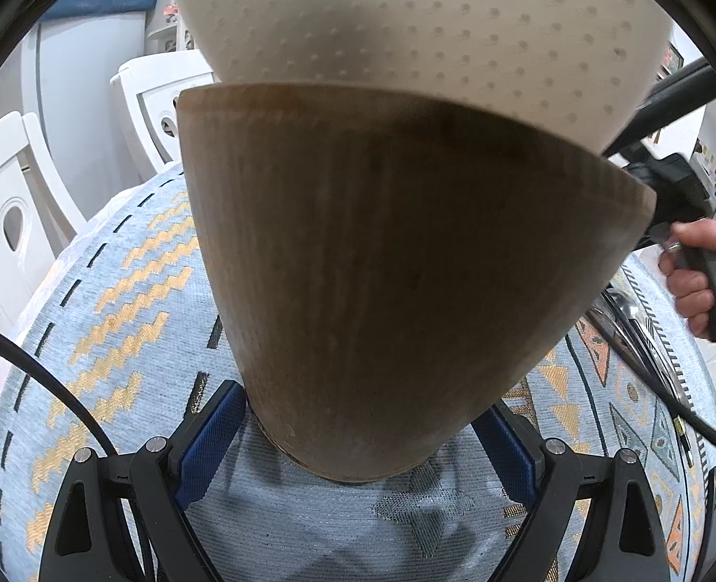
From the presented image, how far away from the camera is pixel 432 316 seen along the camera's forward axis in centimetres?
4.1

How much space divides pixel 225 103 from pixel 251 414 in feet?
0.386

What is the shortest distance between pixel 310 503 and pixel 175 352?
98 millimetres

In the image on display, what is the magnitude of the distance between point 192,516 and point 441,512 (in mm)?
102

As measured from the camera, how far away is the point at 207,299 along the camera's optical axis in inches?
6.04

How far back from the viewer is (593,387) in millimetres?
145

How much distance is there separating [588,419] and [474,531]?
10.6 centimetres

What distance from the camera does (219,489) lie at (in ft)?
0.287

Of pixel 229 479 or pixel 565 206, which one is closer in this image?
pixel 565 206

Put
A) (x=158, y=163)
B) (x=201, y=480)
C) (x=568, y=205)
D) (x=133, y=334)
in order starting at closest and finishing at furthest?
(x=568, y=205), (x=201, y=480), (x=133, y=334), (x=158, y=163)

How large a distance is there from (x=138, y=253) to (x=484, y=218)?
22.1 cm

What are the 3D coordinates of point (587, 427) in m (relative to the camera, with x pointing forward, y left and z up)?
(0.124, -0.141, -0.082)

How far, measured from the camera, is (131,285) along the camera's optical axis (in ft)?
0.488

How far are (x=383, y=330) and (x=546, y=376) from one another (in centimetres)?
16.0

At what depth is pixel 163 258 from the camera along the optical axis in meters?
0.169

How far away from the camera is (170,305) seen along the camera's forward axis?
0.146 m

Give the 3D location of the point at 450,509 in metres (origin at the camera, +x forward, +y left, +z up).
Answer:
(0.094, -0.040, -0.092)

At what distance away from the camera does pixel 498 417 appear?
0.084 m

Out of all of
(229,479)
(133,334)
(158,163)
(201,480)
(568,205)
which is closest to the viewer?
(568,205)

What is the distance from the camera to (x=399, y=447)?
0.072m

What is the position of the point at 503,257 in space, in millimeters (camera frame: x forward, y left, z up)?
(33, -18, 4)

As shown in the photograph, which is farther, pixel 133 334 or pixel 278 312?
pixel 133 334

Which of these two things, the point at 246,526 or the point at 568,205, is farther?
the point at 246,526
